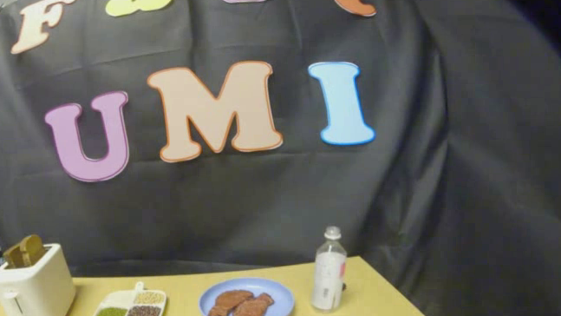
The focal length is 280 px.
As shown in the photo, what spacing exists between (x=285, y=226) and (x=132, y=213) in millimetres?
480

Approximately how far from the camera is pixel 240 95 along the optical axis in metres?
0.831

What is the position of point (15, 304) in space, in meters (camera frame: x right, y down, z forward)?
(-0.525, 0.308, 0.304)

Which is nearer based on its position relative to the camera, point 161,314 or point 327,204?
point 161,314

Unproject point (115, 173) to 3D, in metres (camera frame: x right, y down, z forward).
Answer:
(-0.496, 0.033, 0.765)

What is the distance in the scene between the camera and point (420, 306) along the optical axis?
0.896 m

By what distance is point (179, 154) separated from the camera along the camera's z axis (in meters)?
0.800

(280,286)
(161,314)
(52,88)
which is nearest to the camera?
(161,314)

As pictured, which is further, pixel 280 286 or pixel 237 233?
pixel 237 233

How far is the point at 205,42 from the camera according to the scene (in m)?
0.819

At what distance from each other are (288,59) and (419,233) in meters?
0.766

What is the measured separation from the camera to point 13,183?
687mm

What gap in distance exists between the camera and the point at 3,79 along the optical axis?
68.2 centimetres

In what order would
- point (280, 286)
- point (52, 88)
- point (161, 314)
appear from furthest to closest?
point (52, 88)
point (280, 286)
point (161, 314)

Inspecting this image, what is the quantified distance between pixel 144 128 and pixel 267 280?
60.5cm

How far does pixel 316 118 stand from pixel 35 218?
1.029 meters

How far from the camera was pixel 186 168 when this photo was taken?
0.804 meters

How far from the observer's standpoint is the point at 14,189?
27.06 inches

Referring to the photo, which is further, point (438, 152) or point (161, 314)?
point (438, 152)

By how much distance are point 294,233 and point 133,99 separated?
678 millimetres

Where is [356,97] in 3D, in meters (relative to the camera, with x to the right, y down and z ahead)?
(0.253, -0.232, 0.886)

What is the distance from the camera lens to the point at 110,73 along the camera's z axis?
765 millimetres

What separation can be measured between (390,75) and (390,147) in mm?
292
